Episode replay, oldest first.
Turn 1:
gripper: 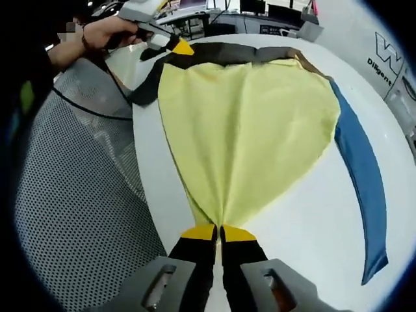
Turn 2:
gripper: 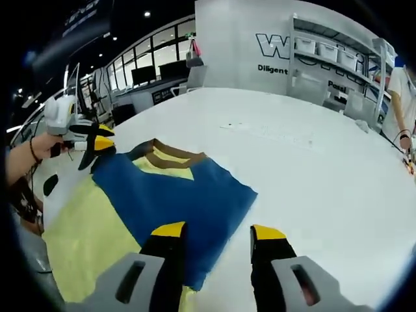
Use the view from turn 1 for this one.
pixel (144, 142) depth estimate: 17 centimetres
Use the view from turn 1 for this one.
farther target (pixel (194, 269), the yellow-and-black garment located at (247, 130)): The yellow-and-black garment located at (247, 130)
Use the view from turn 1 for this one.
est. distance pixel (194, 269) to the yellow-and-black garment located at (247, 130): 15 centimetres
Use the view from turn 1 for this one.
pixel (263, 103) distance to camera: 18 centimetres
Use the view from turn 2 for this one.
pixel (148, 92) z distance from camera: 167 centimetres
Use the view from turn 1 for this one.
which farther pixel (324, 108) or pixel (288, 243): Pixel (324, 108)
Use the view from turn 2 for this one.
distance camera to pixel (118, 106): 190 centimetres
